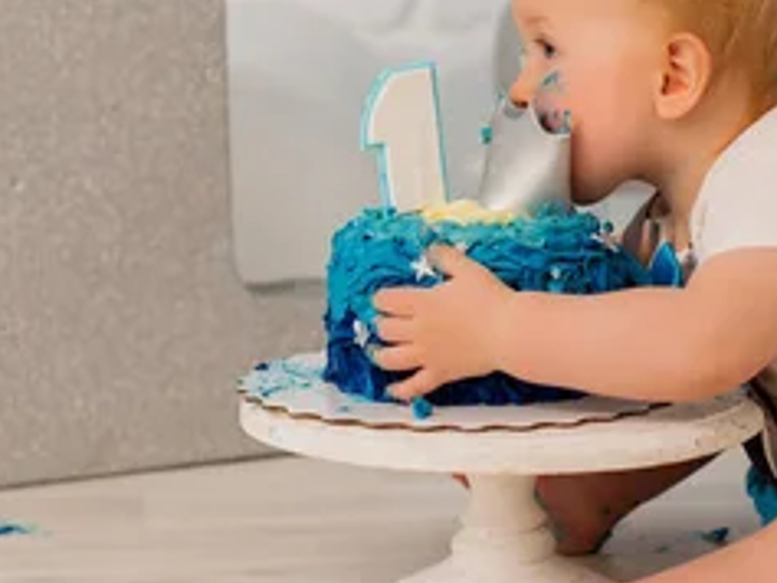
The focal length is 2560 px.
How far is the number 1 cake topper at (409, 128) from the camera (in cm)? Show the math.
Edge pixels: (394, 68), (410, 210)
True size ≈ 9.8 cm
Size in pixels = sqrt((410 - 394)^2 + (210 - 68)^2) = 143 px
Depth = focal length * true size / size in pixels = 2560 * 9.8 / 143 = 175.4 cm
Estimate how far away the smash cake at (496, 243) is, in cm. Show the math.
Edge pixels: (326, 267), (679, 267)
True size ≈ 22.9 cm
Size in pixels = 679 - 326 = 353 px
Depth = focal length * true size / size in pixels = 2560 * 22.9 / 353 = 166.1 cm
